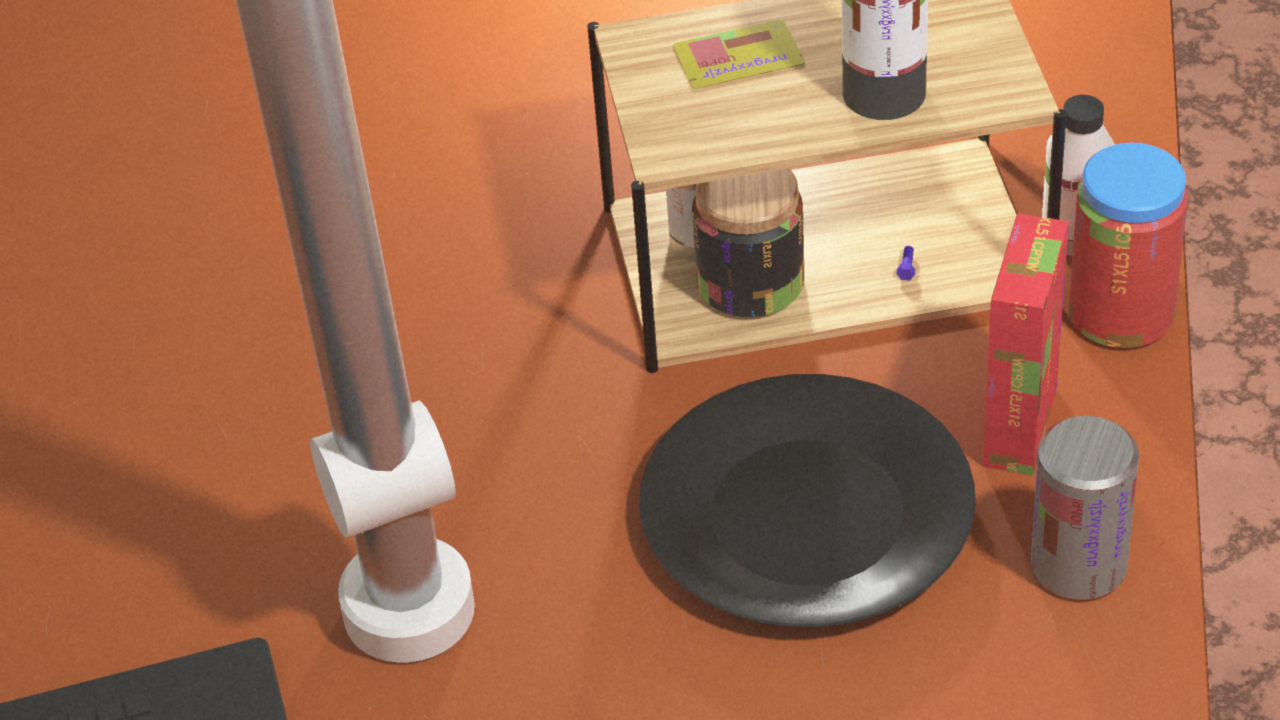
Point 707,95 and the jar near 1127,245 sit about 0.32 m from each other.
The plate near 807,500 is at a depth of 1.97 m.
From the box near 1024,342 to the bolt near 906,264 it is 0.24 m.
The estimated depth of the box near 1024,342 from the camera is 1.89 m.
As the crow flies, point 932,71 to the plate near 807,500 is 0.32 m.
